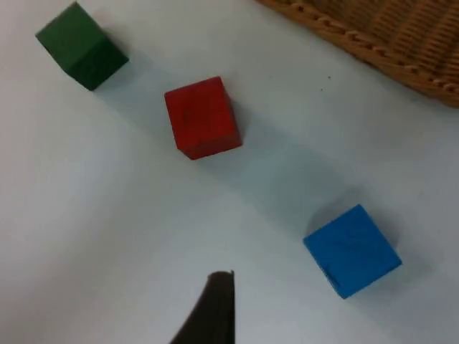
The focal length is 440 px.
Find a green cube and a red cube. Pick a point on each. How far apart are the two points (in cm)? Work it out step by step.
Green cube: at (82, 45), depth ≈ 37.2 cm
Red cube: at (201, 117), depth ≈ 34.3 cm
Gap across the image ≈ 12.1 cm
Depth gap = 37.2 − 34.3 = 2.9 cm
Distance = √(gap across the image² + depth gap²) = √(12.1² + 2.9²) = 12.4 cm
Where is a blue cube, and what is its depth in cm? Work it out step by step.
Pixel: (352, 250)
Edge pixels: (322, 270), (381, 232)
Apparent span = √((381 − 322)² + (270 − 232)²) = 70 px
Physical span ≈ 4.9 cm
Distance = focal length × physical span / apparent span = 440 × 4.9 / 70 = 30.8 cm
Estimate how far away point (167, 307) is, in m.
0.370
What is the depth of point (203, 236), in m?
0.376
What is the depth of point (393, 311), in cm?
34.3
